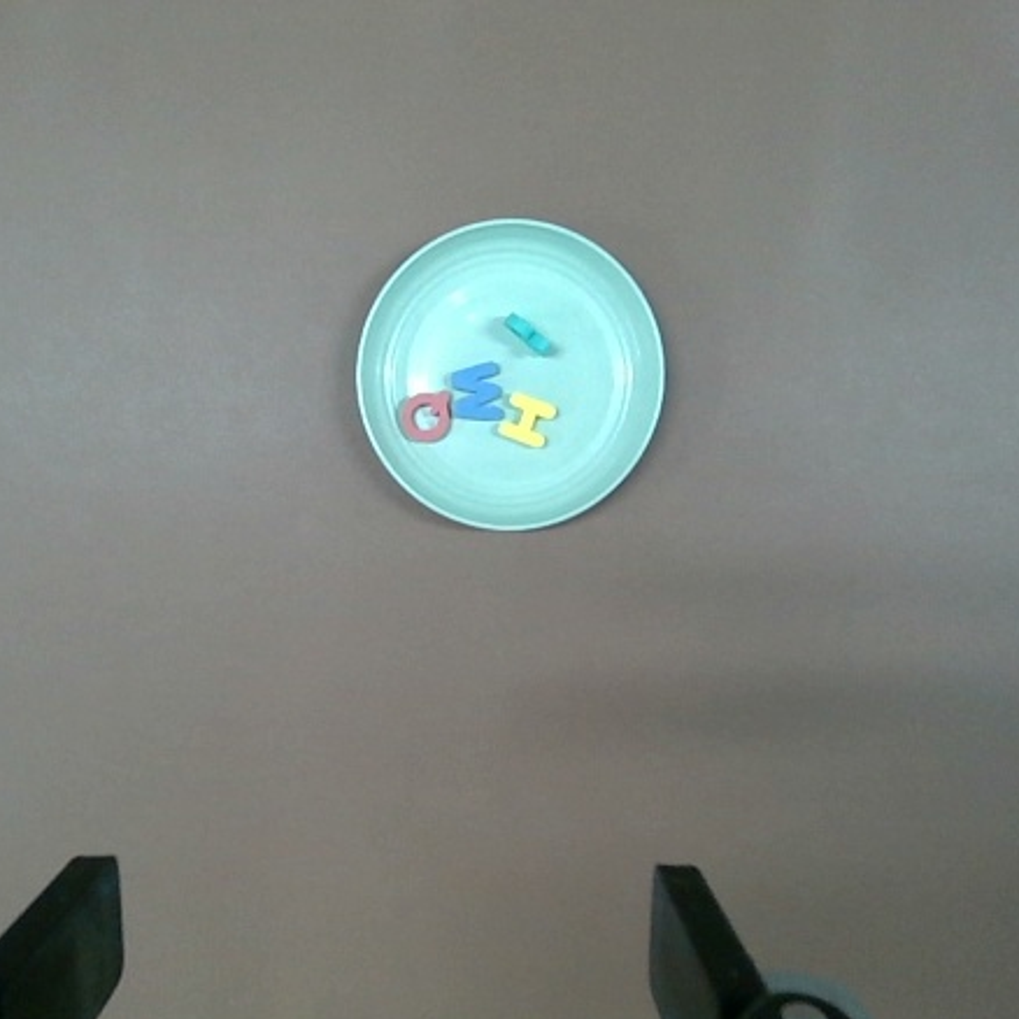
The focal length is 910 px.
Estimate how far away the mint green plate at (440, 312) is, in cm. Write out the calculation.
Real size ≈ 20.0 cm
Edges: (461, 522), (559, 228)
Apparent size = √((559 - 461)² + (522 - 228)²) = 310 px
Depth = focal length × real size / apparent size = 910 × 20.0 / 310 = 58.7 cm
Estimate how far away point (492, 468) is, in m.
0.61
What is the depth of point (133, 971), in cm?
66.3
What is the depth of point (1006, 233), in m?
0.60
